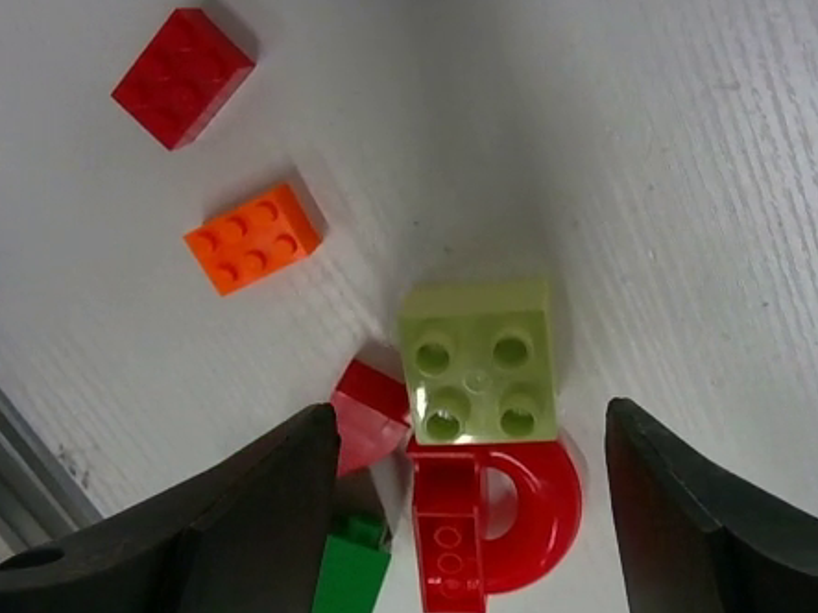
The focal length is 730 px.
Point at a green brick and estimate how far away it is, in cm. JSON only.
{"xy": [475, 340], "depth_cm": 15.1}
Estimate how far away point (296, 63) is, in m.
0.150
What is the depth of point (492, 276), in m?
0.165
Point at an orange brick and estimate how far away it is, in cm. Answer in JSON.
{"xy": [264, 235], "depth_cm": 15.7}
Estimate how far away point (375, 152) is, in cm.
15.6
